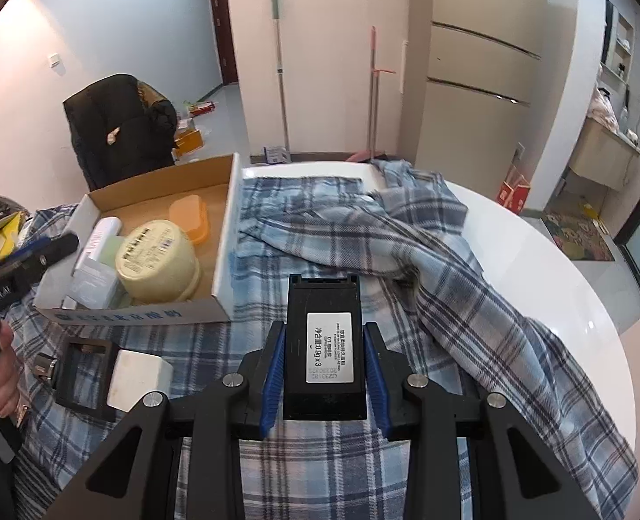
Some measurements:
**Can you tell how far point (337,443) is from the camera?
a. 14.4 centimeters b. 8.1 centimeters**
a.

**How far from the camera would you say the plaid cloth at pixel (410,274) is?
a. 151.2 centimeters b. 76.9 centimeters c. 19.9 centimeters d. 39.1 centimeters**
c.

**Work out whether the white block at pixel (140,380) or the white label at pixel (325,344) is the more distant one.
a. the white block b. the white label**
a.

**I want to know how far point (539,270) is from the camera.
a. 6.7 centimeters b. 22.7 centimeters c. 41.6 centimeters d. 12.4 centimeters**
b.

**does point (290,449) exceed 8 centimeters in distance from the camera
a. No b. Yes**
b.

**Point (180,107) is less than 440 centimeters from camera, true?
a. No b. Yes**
b.

